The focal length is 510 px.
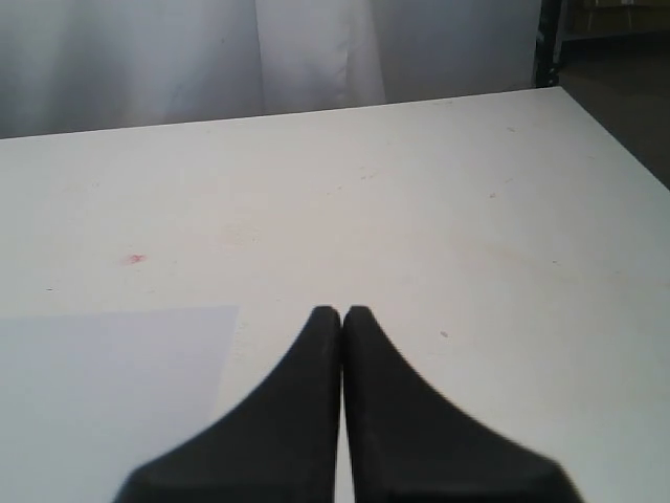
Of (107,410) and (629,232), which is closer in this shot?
(107,410)

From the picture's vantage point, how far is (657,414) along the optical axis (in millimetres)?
292

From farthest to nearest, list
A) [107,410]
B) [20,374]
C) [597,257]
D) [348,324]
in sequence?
[597,257] > [20,374] > [107,410] > [348,324]

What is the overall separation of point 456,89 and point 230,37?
324mm

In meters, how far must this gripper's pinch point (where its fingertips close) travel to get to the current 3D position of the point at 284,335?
0.244

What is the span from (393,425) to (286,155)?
52.1 centimetres

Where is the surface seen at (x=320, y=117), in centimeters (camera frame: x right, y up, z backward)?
(-1.6, 14.0, -65.3)

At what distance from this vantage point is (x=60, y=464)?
0.953 feet

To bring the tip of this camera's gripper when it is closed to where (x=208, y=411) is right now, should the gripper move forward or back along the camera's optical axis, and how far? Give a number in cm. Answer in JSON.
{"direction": "forward", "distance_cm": 19.2}

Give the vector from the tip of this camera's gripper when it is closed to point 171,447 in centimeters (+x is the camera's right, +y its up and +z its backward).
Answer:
(-9.4, -9.0, -17.5)

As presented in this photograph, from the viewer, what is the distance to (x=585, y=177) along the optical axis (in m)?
0.497

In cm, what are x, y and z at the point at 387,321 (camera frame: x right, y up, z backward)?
(3.8, -6.5, -36.2)

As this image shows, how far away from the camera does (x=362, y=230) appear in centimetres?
45.2

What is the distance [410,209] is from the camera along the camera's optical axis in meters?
0.473

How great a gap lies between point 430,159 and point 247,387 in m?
0.322

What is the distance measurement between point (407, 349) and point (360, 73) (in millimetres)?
473

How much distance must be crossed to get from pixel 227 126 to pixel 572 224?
16.34 inches

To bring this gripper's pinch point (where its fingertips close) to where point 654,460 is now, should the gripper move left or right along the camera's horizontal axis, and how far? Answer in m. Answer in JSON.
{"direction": "right", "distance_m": 0.166}

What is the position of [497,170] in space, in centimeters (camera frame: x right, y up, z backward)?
(16.5, 5.9, -52.0)

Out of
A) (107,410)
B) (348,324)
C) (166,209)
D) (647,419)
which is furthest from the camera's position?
(166,209)

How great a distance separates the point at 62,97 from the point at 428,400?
75.7 cm

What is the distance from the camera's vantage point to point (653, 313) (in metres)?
0.353

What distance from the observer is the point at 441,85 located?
2.435 ft

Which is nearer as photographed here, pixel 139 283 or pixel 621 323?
pixel 621 323

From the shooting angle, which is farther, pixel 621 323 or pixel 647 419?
pixel 621 323

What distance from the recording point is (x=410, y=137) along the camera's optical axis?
590mm

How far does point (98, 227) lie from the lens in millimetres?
480
